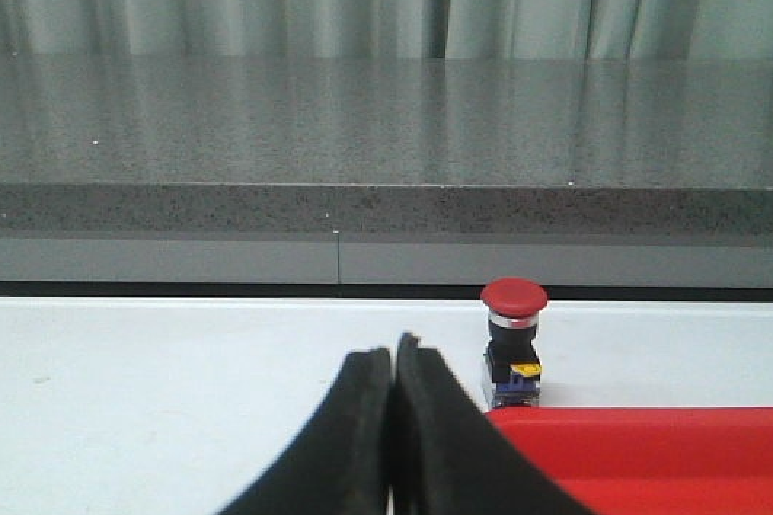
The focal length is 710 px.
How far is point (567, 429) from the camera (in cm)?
38.2
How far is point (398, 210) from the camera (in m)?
0.55
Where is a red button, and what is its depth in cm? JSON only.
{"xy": [514, 298], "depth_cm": 41.7}
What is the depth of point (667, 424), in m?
0.38
